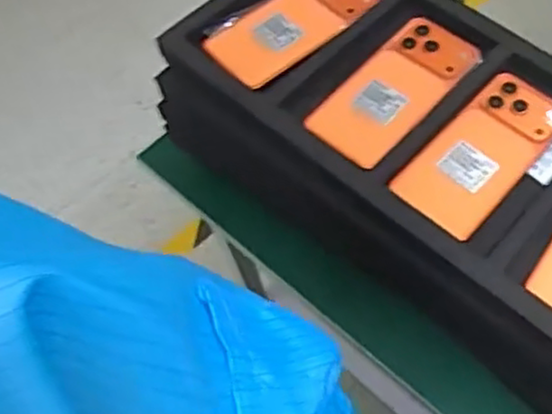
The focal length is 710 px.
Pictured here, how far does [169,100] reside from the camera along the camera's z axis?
678 mm

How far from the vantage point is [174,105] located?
677mm

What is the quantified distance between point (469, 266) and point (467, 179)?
80 millimetres

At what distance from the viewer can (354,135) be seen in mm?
585

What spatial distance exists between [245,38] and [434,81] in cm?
17.6

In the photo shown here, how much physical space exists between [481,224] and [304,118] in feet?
0.57

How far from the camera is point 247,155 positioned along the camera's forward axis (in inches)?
25.77

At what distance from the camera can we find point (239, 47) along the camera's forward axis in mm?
646

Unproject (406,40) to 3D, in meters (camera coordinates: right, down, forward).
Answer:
(0.117, -0.151, 0.629)

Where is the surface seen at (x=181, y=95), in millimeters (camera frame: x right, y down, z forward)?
(-83, -102, 662)

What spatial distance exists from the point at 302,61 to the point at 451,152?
0.515 ft

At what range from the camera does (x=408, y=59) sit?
0.62 m

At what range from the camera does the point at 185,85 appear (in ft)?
2.14

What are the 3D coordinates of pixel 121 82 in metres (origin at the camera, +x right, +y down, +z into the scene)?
(-0.303, -0.254, 1.507)

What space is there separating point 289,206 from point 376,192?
14.3cm

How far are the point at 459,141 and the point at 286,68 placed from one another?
6.59 inches

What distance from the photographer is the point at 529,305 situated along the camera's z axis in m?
0.49

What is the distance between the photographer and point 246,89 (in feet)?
2.04
